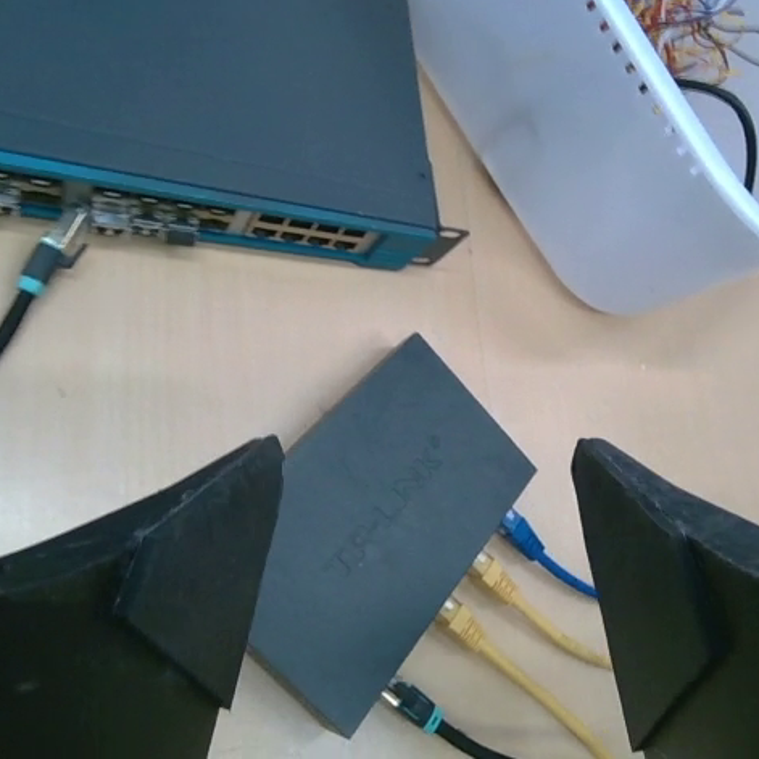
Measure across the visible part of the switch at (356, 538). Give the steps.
Actual span ≈ 15.7 cm
Opposite edges: (266, 668), (464, 386)
Span in pixels = √((464 - 266)² + (668 - 386)²) = 345 px
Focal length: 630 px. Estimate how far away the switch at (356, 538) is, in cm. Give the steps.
Distance from the camera = focal length × actual span / span in pixels = 630 × 15.7 / 345 = 28.7 cm
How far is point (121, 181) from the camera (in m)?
0.248
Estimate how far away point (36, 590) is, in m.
0.064
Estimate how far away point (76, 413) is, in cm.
25.3
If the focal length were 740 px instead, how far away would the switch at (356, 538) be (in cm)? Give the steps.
Distance from the camera = focal length × actual span / span in pixels = 740 × 15.7 / 345 = 33.7 cm
